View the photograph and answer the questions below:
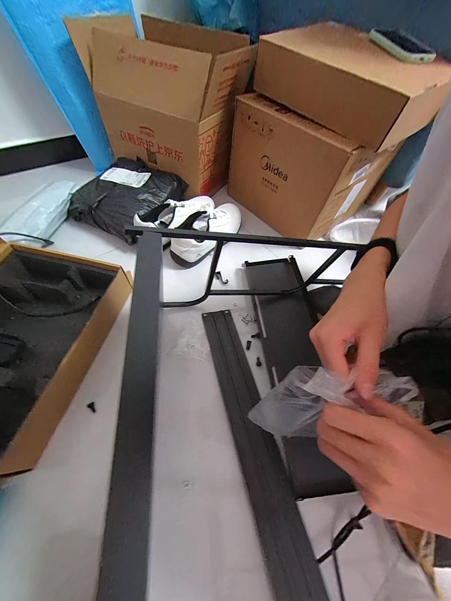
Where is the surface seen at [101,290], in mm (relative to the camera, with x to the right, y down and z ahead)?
(-274, -21, 461)

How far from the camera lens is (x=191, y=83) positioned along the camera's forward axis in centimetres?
59.8

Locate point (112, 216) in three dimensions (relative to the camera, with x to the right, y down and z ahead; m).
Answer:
(-0.298, -0.222, 0.554)

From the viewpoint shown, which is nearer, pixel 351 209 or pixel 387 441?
pixel 387 441

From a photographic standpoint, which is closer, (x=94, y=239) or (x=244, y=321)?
(x=244, y=321)

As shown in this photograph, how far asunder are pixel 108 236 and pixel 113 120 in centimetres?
32.9

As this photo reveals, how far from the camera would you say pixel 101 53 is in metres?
0.507

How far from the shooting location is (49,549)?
27.5 centimetres

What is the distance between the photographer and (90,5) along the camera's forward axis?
0.537 m

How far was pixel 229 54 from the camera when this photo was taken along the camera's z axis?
1.505ft

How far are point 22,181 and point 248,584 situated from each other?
118.3cm

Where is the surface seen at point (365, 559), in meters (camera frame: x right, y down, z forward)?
(0.265, 0.491, 0.399)

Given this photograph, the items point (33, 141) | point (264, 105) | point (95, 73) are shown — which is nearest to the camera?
point (264, 105)

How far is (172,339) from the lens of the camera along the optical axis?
44.0 centimetres

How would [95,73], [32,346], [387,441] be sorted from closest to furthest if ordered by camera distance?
1. [387,441]
2. [32,346]
3. [95,73]

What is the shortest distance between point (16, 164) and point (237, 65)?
767mm

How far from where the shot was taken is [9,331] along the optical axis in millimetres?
407

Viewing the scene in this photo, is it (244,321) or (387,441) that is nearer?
(387,441)

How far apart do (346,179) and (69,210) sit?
0.713 meters

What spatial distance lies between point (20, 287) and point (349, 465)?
24.36 inches

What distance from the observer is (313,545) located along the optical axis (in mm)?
297

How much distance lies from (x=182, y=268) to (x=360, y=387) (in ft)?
1.514

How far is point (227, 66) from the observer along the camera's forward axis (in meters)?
0.479
